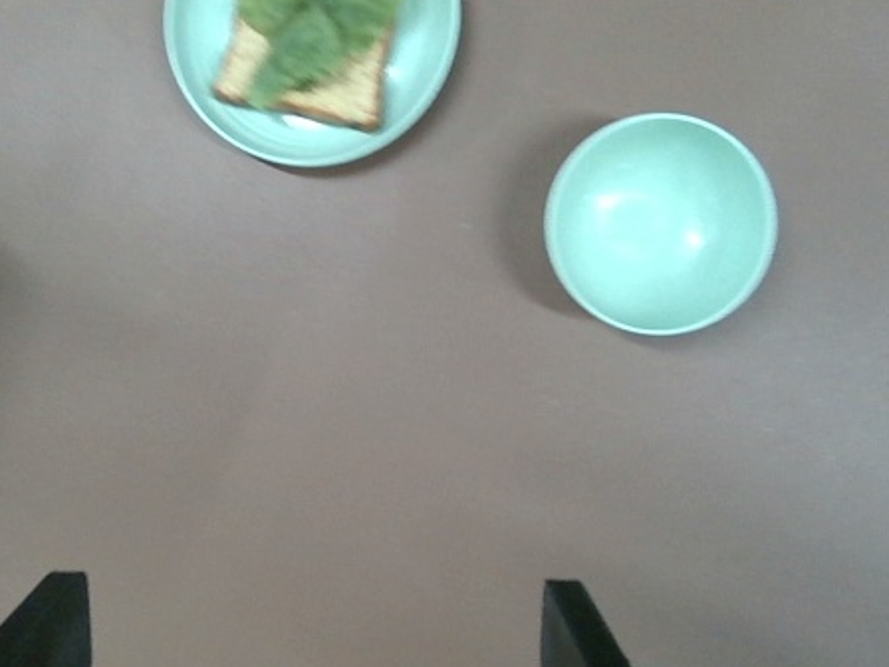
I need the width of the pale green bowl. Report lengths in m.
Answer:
0.139 m.
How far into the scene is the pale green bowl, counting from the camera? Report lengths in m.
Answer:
0.509 m.
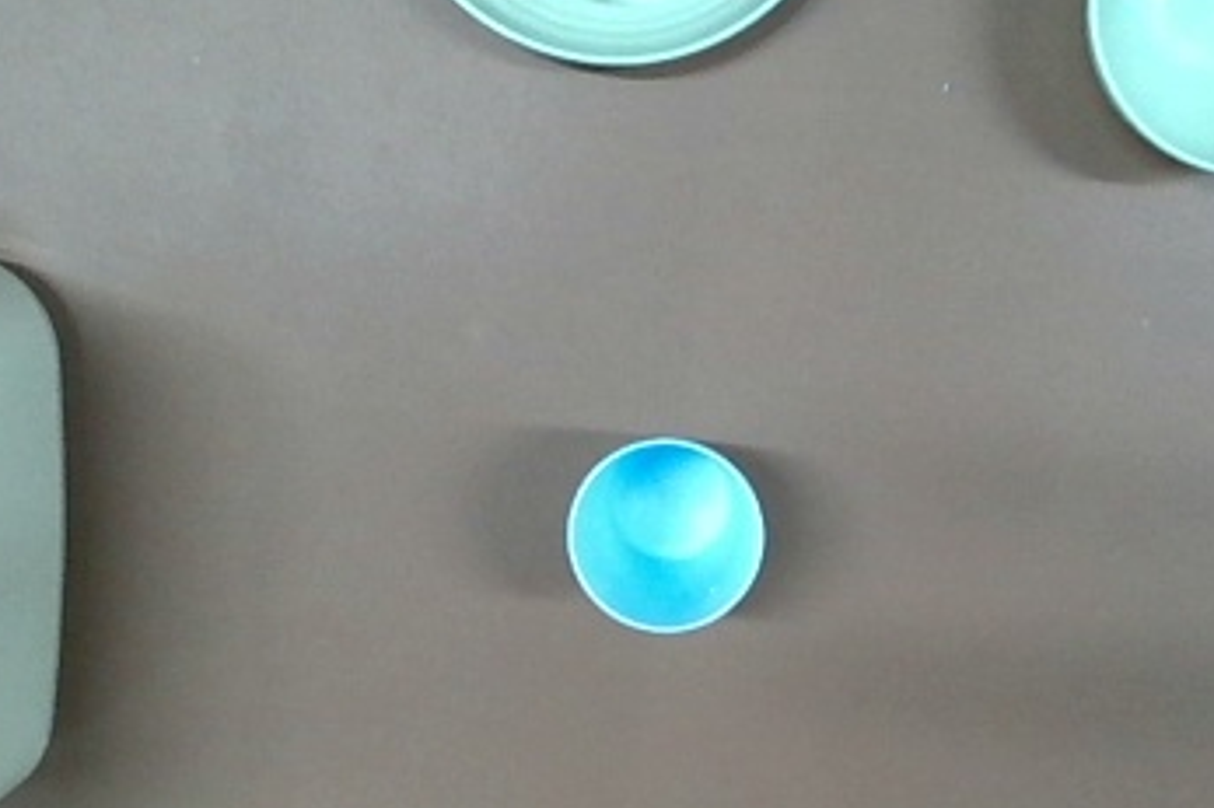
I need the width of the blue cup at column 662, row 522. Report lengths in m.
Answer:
0.085 m.
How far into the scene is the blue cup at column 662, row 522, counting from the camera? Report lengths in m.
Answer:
0.604 m.
